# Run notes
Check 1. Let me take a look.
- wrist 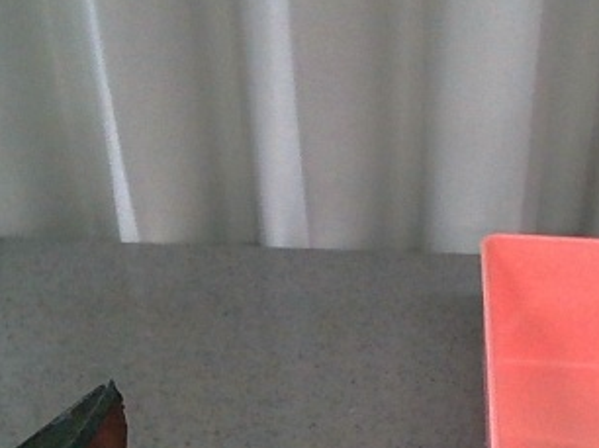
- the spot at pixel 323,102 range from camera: 667mm
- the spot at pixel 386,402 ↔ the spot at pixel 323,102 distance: 263mm
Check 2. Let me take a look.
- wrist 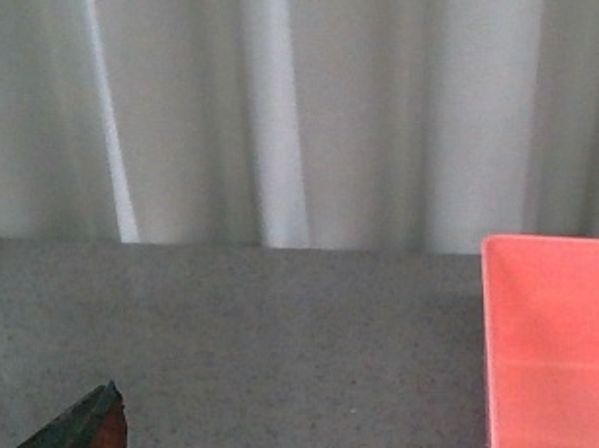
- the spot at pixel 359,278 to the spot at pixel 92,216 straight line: 288mm
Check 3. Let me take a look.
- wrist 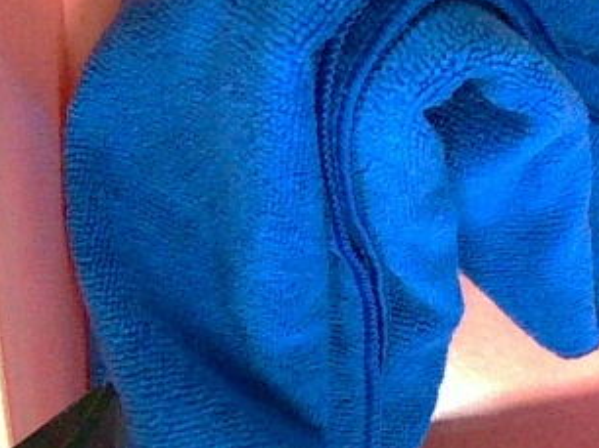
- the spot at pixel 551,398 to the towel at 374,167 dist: 142mm
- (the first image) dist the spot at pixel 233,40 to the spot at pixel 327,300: 242mm
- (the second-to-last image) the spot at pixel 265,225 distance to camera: 759mm
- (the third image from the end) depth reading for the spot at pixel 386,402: 541mm
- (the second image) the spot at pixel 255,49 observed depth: 671mm
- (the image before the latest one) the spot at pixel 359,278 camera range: 691mm
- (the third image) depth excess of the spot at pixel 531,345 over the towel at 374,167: 84mm
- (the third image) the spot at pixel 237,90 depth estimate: 196mm
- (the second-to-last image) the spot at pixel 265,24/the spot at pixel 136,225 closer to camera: The spot at pixel 265,24
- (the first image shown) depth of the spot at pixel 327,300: 661mm
